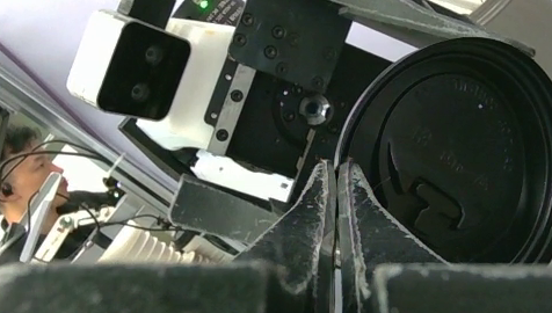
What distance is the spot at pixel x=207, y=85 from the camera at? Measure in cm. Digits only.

24.5

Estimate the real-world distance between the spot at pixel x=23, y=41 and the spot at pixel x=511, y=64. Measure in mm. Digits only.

750

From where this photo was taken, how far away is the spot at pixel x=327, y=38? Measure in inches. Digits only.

9.0

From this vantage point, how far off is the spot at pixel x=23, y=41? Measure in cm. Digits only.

75.4

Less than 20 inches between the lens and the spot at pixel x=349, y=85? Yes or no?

Yes

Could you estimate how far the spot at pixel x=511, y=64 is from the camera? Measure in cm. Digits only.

15.9

